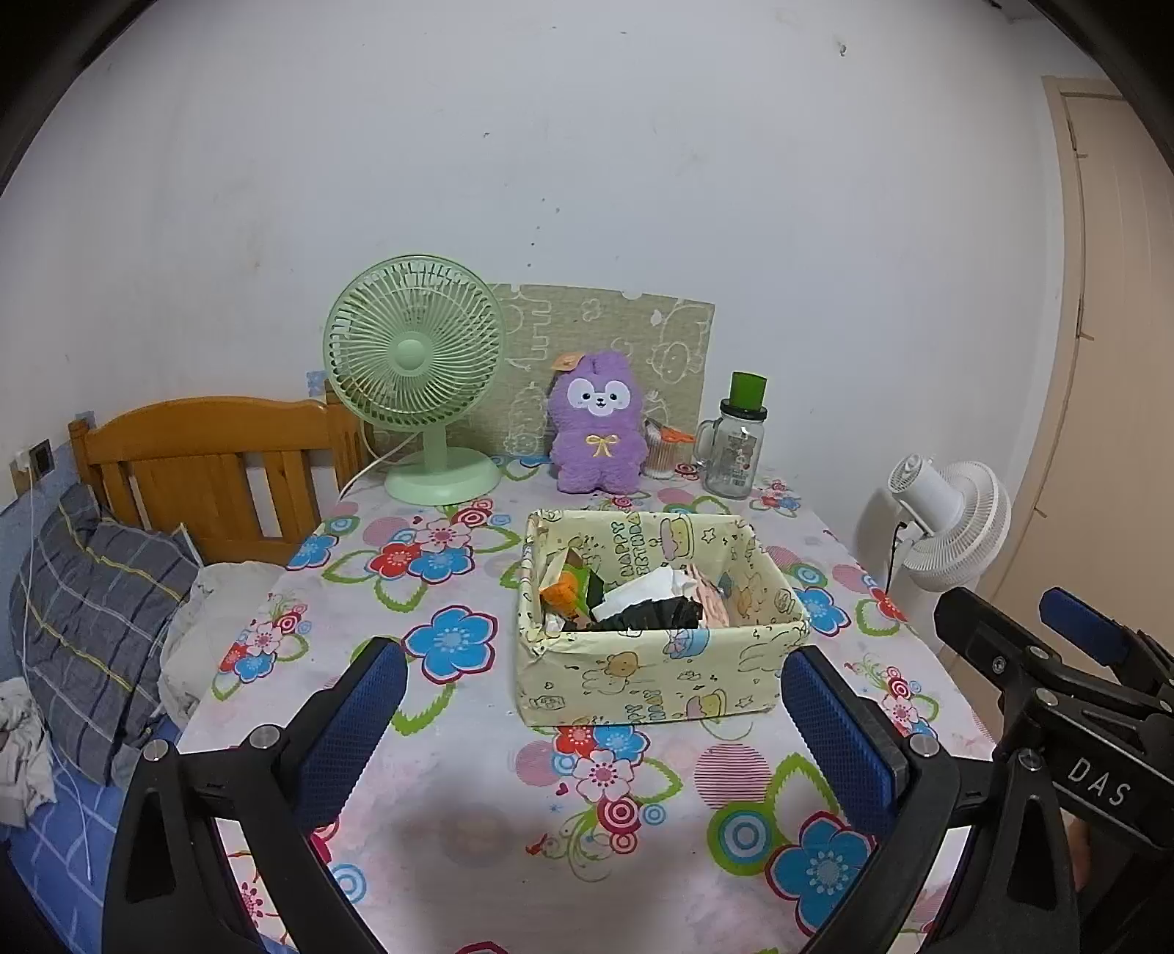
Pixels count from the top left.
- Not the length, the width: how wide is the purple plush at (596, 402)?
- Maybe 5.0 inches.
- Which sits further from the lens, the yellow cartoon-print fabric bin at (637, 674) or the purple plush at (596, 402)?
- Looks like the purple plush.
